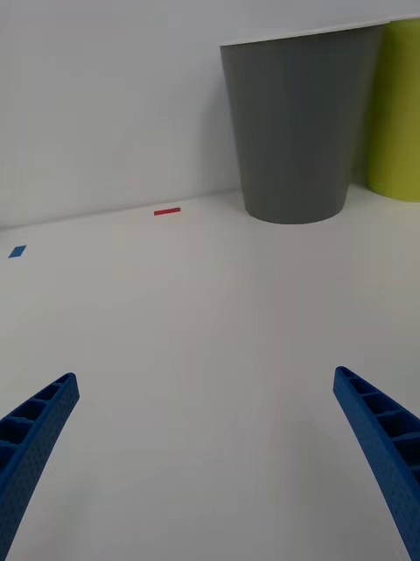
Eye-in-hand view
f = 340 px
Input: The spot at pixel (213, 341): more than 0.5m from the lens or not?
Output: No
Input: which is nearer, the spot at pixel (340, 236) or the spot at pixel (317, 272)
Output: The spot at pixel (317, 272)
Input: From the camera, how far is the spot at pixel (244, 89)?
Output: 0.423m
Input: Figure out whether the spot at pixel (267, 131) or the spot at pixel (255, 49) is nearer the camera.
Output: The spot at pixel (255, 49)
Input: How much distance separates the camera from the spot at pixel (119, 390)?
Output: 0.279m
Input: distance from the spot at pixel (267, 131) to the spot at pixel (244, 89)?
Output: 0.056m
